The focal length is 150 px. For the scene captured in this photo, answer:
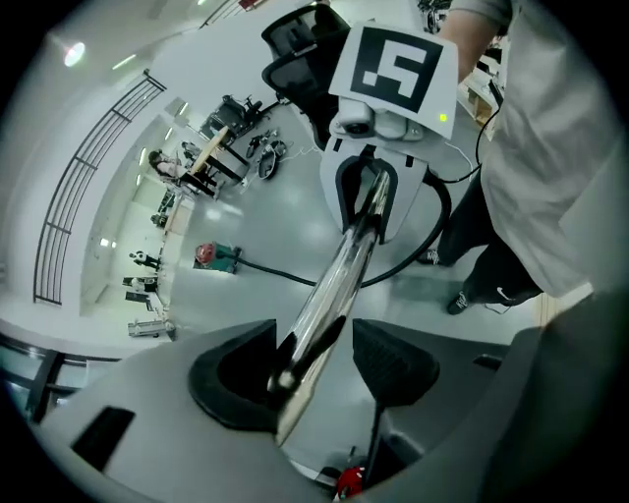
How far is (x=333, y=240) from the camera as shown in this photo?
123.8 centimetres

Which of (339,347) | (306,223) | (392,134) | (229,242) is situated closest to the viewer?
(392,134)

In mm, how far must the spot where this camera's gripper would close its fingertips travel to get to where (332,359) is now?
1188

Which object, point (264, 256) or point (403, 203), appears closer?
point (403, 203)

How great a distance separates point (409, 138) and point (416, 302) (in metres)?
1.064

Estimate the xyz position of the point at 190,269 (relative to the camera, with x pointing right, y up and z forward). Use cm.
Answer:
(-262.6, -46.4, 258.7)

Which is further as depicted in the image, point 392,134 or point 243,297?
point 243,297

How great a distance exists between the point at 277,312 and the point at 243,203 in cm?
168.2

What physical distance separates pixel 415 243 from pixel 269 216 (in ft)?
4.931

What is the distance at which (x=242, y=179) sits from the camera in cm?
237.6

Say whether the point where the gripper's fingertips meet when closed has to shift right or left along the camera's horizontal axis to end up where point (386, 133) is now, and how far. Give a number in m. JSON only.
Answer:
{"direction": "right", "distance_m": 0.049}

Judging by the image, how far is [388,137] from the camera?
0.095 m

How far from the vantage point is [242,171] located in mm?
2492

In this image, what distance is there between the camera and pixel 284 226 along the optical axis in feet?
5.069

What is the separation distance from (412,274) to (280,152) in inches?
89.06

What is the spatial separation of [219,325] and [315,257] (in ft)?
5.426

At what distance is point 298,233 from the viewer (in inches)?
56.33

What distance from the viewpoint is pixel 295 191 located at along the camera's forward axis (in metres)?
1.625

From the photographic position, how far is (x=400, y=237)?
3.261ft

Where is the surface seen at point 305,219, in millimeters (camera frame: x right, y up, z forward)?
(-91, 278, 1438)

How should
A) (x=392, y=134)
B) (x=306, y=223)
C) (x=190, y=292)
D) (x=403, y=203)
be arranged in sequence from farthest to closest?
1. (x=190, y=292)
2. (x=306, y=223)
3. (x=403, y=203)
4. (x=392, y=134)

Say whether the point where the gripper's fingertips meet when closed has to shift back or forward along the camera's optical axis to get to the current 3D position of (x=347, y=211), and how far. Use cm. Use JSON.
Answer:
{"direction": "forward", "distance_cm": 5.5}

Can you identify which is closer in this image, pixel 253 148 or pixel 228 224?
pixel 228 224

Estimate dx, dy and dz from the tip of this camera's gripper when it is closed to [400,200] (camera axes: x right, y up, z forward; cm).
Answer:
(7.3, 9.8, 1.6)

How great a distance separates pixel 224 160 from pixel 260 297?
155.01 inches

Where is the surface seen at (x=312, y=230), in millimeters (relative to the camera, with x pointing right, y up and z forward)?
(-22, 162, 1364)

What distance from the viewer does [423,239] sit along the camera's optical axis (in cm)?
91.5
